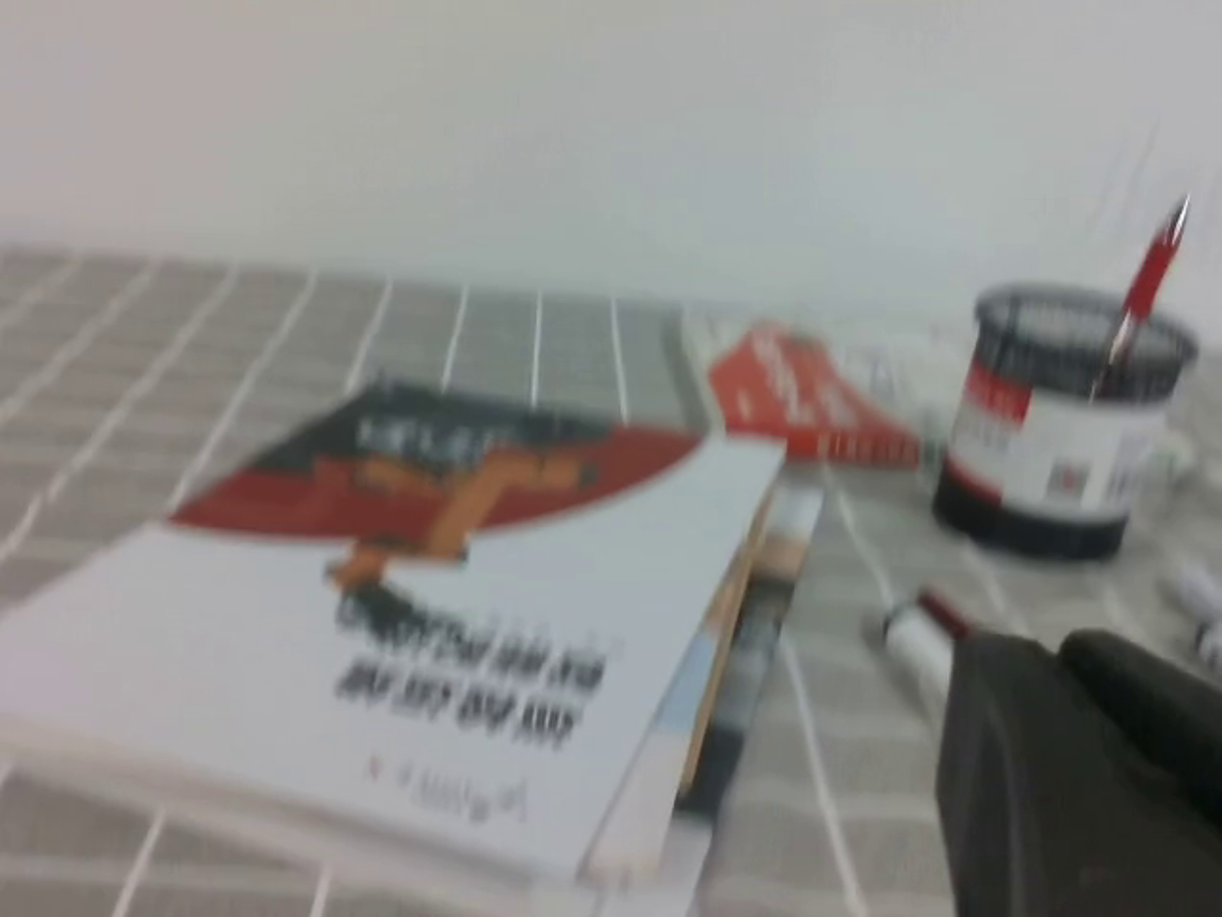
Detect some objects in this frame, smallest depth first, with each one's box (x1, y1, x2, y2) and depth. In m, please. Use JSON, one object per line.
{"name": "white book", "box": [0, 384, 783, 881], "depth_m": 0.394}
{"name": "white marker", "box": [876, 590, 974, 713], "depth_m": 0.415}
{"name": "white marker", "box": [1193, 623, 1222, 674], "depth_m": 0.439}
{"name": "red pen", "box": [915, 588, 976, 642], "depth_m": 0.452}
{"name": "red pen", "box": [1106, 195, 1190, 371], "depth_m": 0.505}
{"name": "red and white packet", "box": [682, 315, 972, 468], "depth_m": 0.625}

